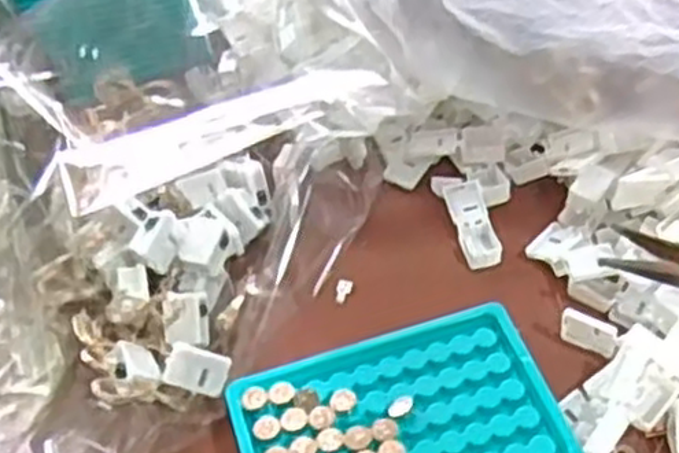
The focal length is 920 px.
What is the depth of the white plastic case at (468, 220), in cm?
50.0
